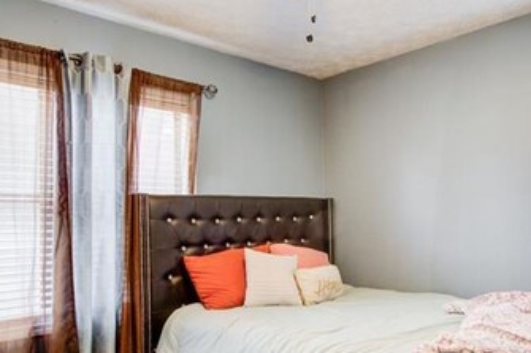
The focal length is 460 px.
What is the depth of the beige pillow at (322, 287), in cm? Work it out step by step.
Endpoints: (297, 288), (341, 277)
Actual size ≈ 29.1 cm
Apparent size = √((341 − 297)² + (288 − 277)²) = 45 px
Depth = focal length × actual size ÷ apparent size = 460 × 29.1 ÷ 45 = 297.5 cm
